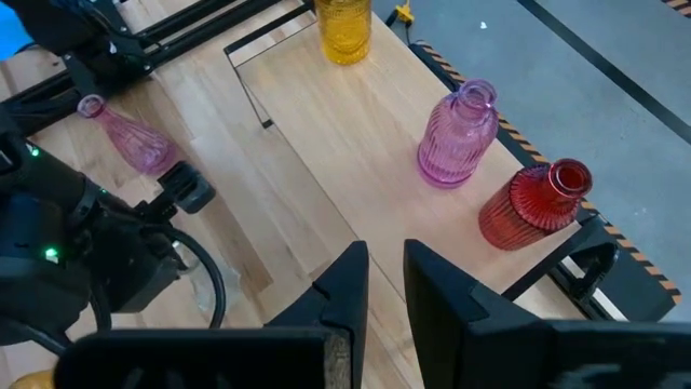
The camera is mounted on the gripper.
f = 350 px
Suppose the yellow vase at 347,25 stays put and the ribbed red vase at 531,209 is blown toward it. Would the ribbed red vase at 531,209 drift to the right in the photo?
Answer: no
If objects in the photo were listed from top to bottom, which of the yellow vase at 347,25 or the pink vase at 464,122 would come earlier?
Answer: the yellow vase
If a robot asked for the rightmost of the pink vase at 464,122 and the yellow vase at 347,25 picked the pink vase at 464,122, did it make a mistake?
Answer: no
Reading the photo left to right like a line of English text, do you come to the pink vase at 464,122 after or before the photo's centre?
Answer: after
